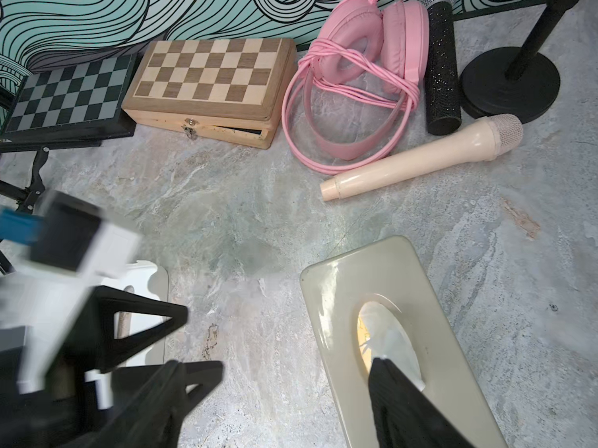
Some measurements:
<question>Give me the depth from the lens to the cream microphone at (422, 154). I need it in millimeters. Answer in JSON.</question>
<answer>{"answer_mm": 347}</answer>
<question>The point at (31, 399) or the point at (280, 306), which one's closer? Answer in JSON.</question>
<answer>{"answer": "point at (31, 399)"}</answer>
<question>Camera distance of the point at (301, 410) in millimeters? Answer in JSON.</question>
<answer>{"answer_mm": 311}</answer>
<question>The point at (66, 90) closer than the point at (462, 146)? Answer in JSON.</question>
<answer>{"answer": false}</answer>
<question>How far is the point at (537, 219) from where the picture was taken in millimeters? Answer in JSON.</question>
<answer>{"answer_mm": 334}</answer>
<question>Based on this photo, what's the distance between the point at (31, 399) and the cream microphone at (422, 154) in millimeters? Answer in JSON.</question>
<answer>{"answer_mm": 397}</answer>
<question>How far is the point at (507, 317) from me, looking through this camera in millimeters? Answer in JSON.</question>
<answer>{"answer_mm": 311}</answer>
